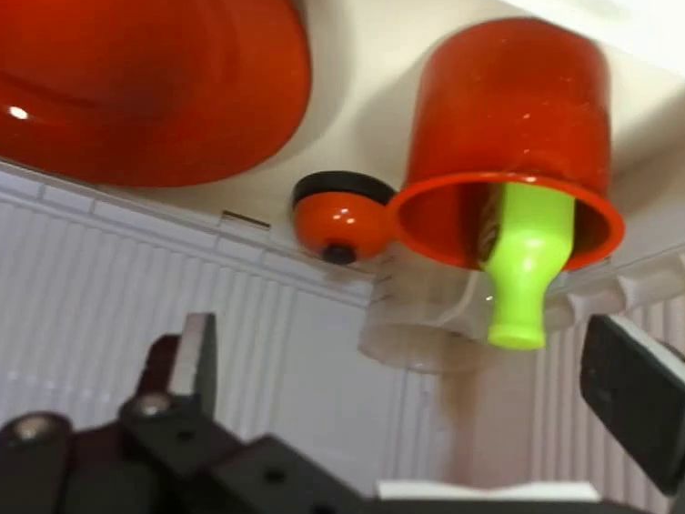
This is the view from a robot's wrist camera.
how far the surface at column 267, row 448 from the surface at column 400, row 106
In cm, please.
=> 28.3cm.
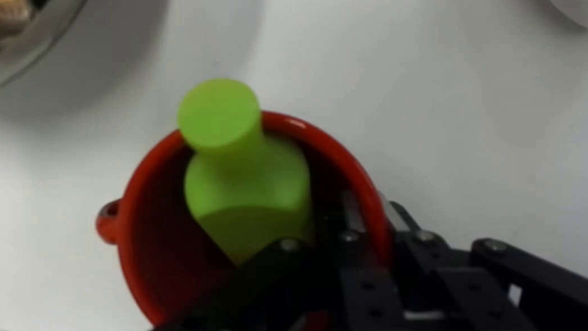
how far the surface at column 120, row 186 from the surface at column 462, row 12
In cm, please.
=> 20.2cm.
